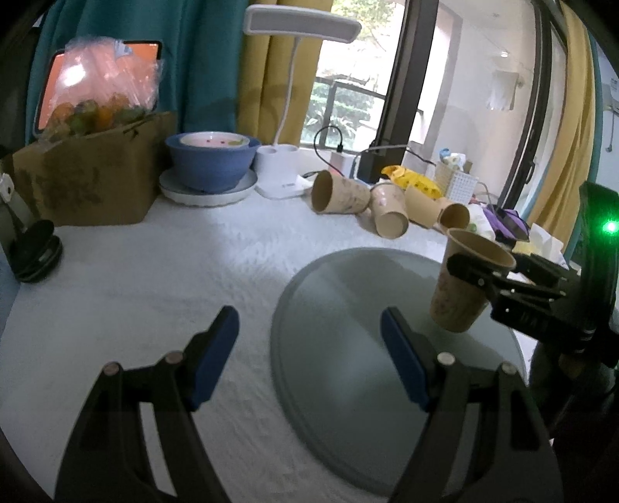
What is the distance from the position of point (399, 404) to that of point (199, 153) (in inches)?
14.25

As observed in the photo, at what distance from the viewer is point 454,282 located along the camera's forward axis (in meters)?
0.173

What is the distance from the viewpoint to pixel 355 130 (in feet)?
6.753

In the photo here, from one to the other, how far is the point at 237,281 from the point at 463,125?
2479 millimetres

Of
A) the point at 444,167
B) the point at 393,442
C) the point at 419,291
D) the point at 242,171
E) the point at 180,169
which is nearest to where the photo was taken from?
the point at 393,442

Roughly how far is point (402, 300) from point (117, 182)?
1.215 ft

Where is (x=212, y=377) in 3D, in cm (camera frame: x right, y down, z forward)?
(-3.6, 4.9, 7.6)

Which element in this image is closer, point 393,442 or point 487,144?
point 393,442

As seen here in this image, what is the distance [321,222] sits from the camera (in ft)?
1.190

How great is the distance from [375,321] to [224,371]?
0.143 metres

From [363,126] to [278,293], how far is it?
88.03 inches

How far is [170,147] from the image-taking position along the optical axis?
28.0 centimetres

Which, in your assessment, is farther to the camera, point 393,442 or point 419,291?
point 419,291

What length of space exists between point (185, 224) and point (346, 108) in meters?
2.049

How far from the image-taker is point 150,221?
27.4cm

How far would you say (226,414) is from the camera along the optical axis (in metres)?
0.124

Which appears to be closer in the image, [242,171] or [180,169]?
[180,169]

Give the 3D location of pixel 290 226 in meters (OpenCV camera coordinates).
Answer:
(-0.024, -0.033, 0.334)

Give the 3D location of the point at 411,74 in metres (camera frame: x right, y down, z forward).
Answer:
(0.267, -0.449, 0.436)

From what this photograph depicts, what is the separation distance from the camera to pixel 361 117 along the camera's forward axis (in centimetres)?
191.0

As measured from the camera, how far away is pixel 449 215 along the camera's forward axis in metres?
0.435

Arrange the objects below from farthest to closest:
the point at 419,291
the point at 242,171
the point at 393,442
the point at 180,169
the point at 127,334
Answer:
1. the point at 242,171
2. the point at 180,169
3. the point at 419,291
4. the point at 127,334
5. the point at 393,442

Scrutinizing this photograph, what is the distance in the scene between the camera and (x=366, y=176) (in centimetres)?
48.7
